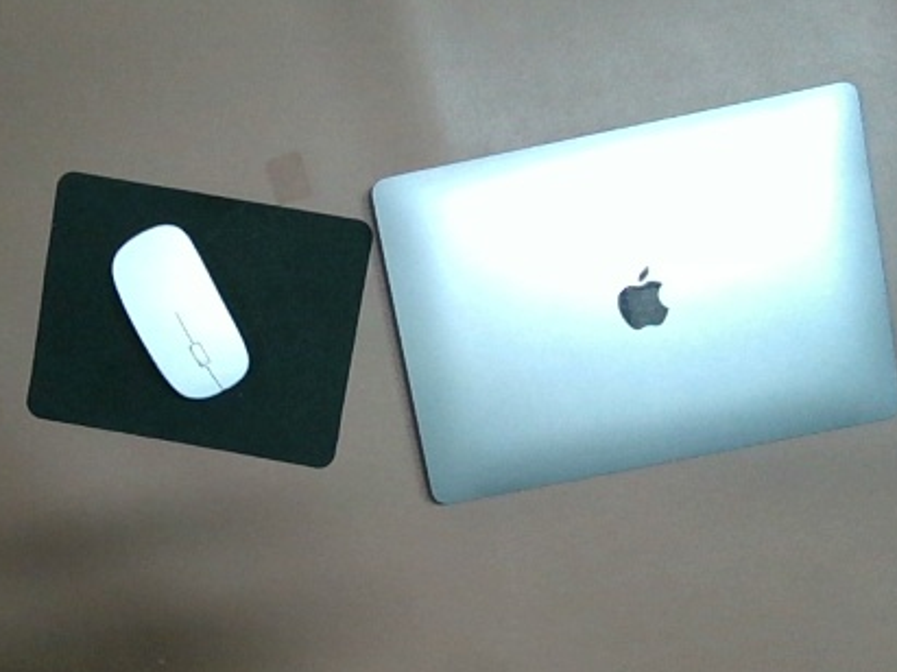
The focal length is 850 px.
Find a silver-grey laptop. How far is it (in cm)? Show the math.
Position in the image: (651, 293)
Edge pixels: (402, 342), (877, 247)
Size in pixels = sqrt((877 - 402)**2 + (342 - 247)**2) = 484 px
True size ~ 30.1 cm
Distance from the camera = focal length * true size / size in pixels = 850 * 30.1 / 484 = 52.9 cm
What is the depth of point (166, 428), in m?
0.555
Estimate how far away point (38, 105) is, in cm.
53.7
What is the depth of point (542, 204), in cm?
52.6
